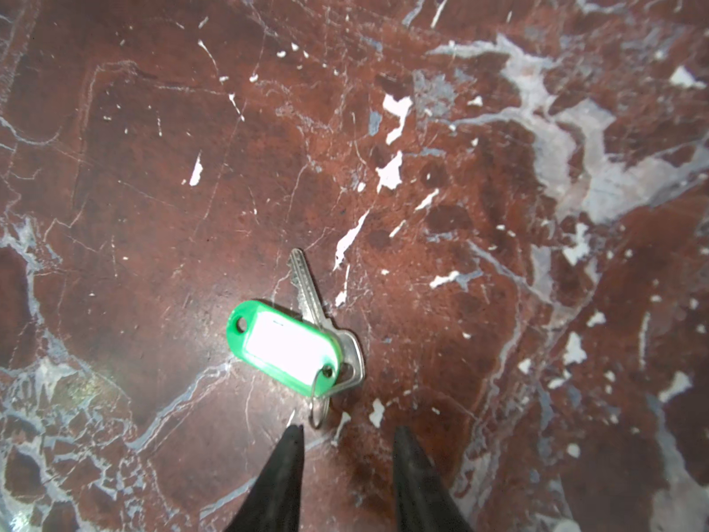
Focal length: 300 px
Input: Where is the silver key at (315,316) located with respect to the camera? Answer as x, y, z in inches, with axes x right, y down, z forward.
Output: (-0.4, 0.7, 4.5)
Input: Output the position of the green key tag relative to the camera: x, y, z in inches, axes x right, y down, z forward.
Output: (-0.9, 1.0, 4.3)
